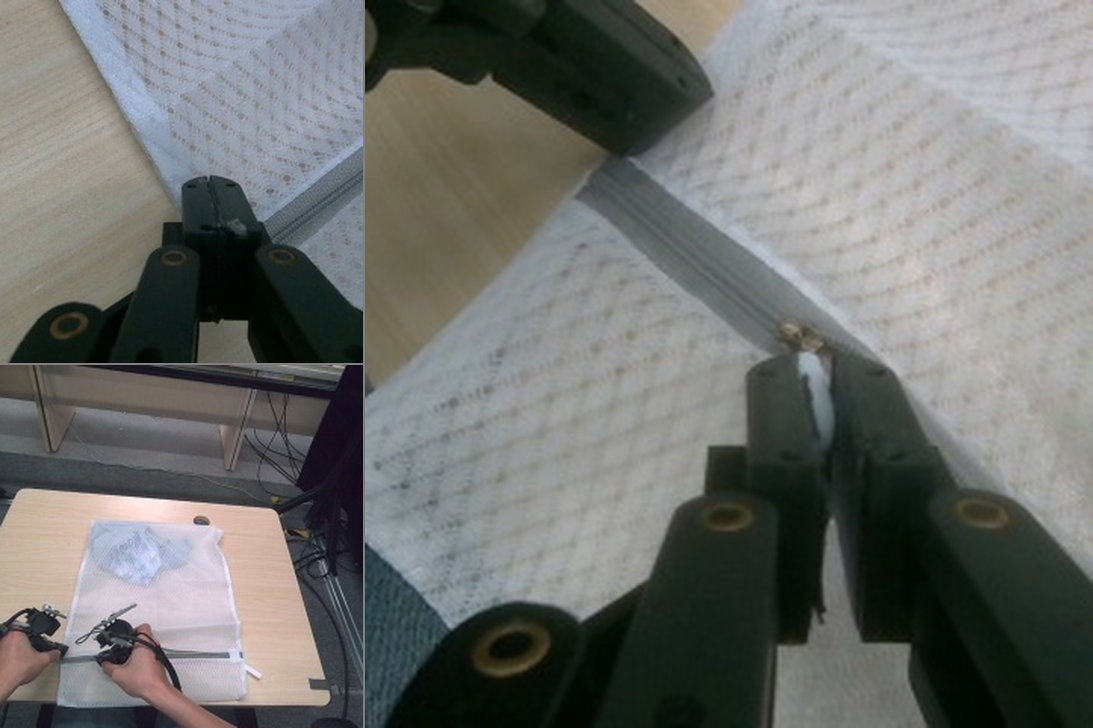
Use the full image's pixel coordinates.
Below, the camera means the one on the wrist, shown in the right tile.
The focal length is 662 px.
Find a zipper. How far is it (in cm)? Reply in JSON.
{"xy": [691, 253], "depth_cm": 14.4}
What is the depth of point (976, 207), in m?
0.13
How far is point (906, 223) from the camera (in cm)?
13.7
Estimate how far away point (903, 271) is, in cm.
13.5
